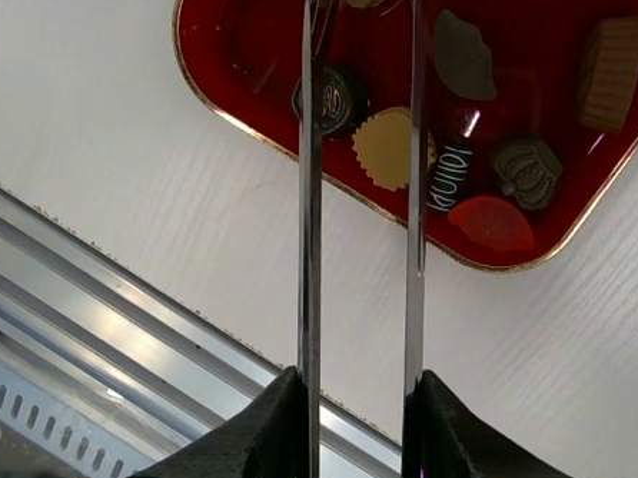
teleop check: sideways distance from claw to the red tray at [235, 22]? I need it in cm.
left 5.1

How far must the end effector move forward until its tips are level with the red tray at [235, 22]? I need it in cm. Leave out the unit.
14.6

